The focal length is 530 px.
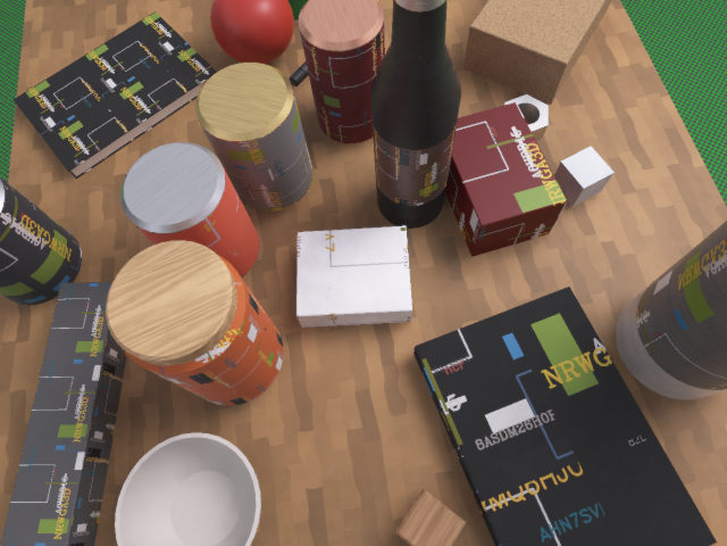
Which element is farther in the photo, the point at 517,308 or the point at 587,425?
the point at 517,308

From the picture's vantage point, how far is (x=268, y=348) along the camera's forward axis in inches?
14.89

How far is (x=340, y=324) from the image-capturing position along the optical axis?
0.435 metres

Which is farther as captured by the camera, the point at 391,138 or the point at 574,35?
the point at 574,35

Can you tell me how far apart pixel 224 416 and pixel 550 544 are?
0.248m

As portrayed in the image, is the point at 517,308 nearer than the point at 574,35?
Yes

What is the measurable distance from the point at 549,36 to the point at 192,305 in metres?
0.389

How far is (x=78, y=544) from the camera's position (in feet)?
1.195

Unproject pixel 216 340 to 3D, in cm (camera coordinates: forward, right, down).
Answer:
(30.0, -8.3, 3.8)

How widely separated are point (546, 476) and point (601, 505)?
0.125ft

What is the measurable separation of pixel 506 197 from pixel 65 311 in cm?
35.4

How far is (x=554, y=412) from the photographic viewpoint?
379 millimetres

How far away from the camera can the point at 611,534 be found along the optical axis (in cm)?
34.8

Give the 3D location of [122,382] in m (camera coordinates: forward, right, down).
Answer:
(0.428, -0.194, 0.088)

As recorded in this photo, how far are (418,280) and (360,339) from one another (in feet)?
0.230

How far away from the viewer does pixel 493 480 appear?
0.364 m

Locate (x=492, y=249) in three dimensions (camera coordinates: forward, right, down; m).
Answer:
(0.452, 0.109, -0.020)

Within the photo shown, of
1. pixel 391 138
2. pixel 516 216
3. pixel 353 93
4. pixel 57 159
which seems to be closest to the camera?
pixel 391 138

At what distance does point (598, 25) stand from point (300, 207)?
361 mm

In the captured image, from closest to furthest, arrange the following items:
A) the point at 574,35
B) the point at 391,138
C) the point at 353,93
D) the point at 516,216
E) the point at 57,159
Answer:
the point at 391,138
the point at 516,216
the point at 353,93
the point at 574,35
the point at 57,159

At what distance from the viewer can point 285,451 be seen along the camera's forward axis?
0.402 meters

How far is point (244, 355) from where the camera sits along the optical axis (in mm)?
338

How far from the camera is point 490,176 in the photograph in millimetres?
418
